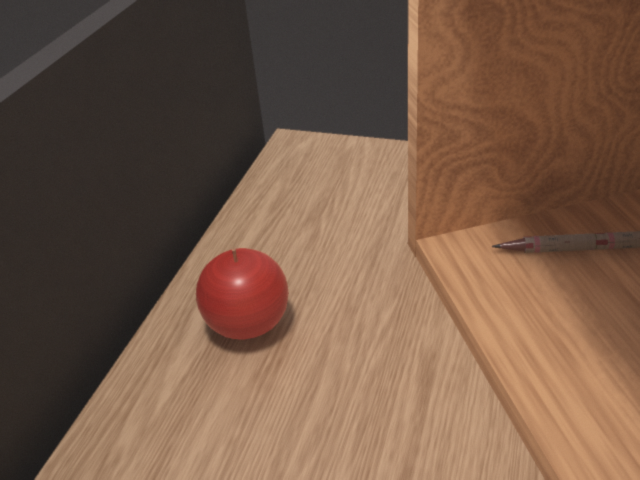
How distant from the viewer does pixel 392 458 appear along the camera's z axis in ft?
1.361

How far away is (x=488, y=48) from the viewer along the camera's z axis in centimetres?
45.8

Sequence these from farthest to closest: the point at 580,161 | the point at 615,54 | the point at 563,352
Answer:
the point at 580,161 → the point at 615,54 → the point at 563,352

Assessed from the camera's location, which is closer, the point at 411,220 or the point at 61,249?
the point at 61,249

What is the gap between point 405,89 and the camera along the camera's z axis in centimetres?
209.9

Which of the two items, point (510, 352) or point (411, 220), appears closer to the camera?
point (510, 352)

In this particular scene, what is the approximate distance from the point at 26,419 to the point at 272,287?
0.573ft

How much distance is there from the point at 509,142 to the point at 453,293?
117 mm

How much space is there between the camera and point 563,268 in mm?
505

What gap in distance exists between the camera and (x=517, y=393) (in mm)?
423

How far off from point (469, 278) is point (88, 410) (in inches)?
10.84

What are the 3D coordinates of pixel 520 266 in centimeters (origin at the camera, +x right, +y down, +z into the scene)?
(14.5, 1.9, 51.1)

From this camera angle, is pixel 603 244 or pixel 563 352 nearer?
pixel 563 352

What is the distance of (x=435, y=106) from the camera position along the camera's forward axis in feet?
1.557

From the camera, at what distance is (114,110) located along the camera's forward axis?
1.596 ft

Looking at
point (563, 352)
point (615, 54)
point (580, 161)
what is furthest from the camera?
point (580, 161)

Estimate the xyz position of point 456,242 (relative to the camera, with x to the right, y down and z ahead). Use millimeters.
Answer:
(104, 2, 537)

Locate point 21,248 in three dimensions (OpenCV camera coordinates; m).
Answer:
(-0.176, 0.005, 0.416)

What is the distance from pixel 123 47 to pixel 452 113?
231 millimetres

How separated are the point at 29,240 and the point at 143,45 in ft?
0.567

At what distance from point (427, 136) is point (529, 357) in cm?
16.3

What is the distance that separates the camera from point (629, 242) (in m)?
0.509

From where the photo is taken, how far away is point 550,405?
0.415 m
